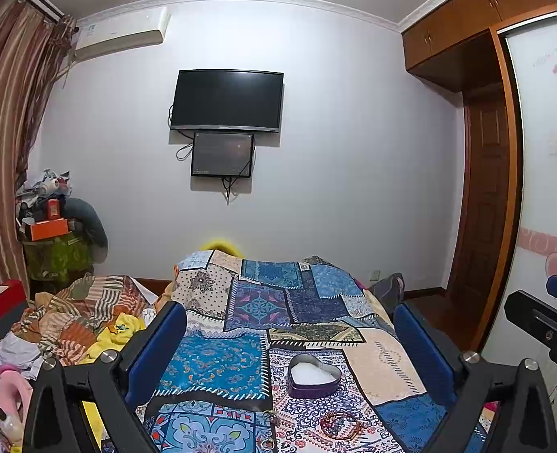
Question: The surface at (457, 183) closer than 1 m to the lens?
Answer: No

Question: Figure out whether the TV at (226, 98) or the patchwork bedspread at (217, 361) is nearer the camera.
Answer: The patchwork bedspread

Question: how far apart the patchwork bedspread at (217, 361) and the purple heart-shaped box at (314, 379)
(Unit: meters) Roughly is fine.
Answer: ~0.2 m

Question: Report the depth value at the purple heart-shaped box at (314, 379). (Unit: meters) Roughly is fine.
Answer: ~0.4 m

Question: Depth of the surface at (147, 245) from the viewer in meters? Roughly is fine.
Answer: ~1.6 m

